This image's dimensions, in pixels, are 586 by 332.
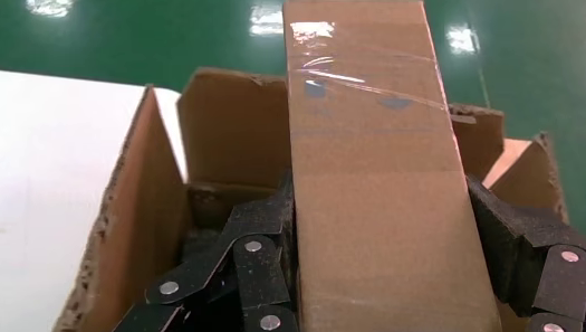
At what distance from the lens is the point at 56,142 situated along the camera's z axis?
566 millimetres

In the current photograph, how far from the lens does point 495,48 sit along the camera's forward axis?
69.4 centimetres

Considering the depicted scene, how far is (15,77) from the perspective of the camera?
607 mm

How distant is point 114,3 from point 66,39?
7.9cm

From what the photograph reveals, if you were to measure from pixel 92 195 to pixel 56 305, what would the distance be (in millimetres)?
116

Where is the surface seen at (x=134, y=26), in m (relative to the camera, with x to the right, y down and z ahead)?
(-0.202, -0.180, 0.660)

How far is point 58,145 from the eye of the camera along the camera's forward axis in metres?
0.564

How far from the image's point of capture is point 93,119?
0.585m

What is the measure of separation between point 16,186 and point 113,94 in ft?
0.477

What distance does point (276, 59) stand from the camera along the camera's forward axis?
64.5 cm

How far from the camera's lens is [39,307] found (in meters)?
0.480

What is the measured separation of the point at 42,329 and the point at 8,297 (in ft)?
0.152

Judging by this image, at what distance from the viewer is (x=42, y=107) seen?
58.7cm

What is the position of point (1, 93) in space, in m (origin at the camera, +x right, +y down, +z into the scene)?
(-0.328, -0.082, 0.593)

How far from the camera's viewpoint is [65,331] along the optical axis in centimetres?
30.7

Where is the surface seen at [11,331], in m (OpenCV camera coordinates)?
(-0.254, 0.151, 0.468)
